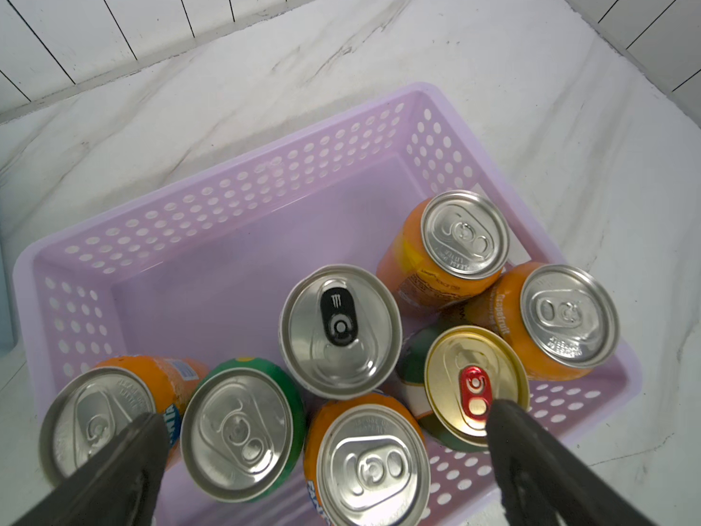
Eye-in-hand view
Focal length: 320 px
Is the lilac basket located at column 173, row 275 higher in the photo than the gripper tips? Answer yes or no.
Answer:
yes
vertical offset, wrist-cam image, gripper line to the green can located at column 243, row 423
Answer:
down by 2.1 inches
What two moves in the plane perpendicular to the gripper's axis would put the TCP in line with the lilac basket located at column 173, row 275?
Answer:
left by 4.7 inches / down by 2.5 inches
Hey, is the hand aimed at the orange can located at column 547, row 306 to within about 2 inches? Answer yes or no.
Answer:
no
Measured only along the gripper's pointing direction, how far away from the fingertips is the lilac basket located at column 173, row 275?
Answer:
7.0 inches
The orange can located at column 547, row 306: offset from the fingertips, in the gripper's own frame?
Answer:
right by 5.1 inches / down by 0.8 inches / forward by 3.1 inches
